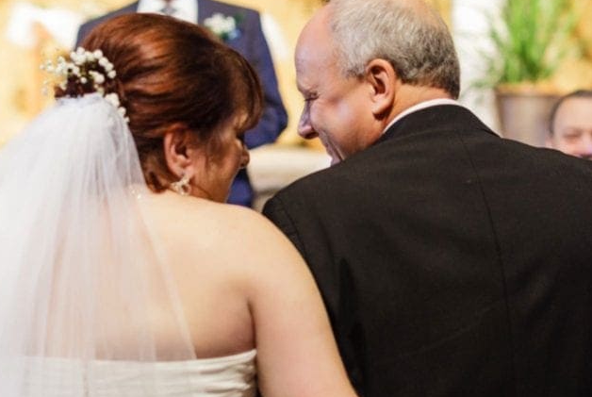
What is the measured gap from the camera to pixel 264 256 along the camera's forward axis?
1562 mm

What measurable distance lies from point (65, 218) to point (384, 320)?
0.43 m

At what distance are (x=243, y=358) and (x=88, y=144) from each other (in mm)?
338

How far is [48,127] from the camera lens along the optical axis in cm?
172

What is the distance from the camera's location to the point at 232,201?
12.3 feet

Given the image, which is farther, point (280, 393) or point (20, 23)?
point (20, 23)

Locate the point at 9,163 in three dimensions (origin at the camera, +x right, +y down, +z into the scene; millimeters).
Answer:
(-379, -46, 1717)

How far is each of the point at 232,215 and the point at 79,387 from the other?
0.28 meters

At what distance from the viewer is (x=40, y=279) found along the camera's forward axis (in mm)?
1638

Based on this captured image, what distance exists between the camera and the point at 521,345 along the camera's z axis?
5.51 feet

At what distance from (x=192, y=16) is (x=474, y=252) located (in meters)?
2.44

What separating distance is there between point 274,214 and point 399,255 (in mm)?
169

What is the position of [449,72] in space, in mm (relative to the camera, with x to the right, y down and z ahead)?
(212, -175, 1794)

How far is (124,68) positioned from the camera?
1642 millimetres

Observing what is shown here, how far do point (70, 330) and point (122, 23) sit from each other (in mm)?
395

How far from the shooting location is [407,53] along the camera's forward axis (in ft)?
5.76

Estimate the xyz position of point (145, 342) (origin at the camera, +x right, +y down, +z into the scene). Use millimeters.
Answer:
(-183, 175, 1572)

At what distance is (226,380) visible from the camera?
5.24 feet

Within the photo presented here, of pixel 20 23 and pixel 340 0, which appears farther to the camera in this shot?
pixel 20 23

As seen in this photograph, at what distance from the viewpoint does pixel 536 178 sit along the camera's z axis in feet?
5.74

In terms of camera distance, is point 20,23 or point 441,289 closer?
point 441,289
